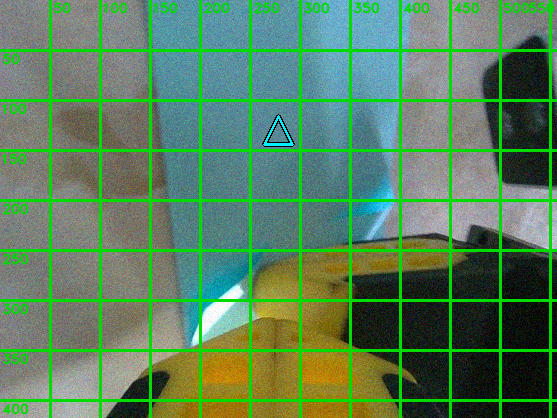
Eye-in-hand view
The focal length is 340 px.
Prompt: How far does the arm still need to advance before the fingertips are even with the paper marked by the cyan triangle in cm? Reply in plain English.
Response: 3.5 cm from the fingertips.

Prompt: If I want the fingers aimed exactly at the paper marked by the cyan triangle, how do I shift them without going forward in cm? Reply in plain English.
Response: Translate 0.1 cm right and 4.9 cm up.

